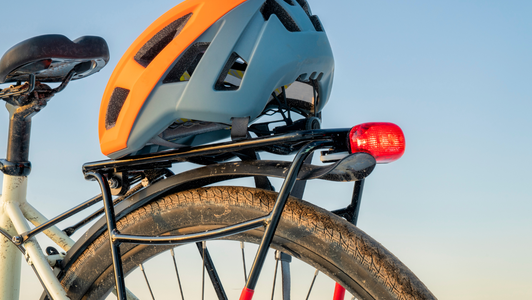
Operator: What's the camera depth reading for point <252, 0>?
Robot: ~0.569 metres.
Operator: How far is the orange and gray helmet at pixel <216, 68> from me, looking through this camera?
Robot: ~0.560 metres.
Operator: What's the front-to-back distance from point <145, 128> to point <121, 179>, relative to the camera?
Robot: ~0.103 metres.
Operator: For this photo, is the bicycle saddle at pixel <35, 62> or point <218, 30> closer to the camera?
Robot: Point <218, 30>.
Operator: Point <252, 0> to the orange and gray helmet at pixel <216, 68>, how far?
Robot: ~0.084 metres.
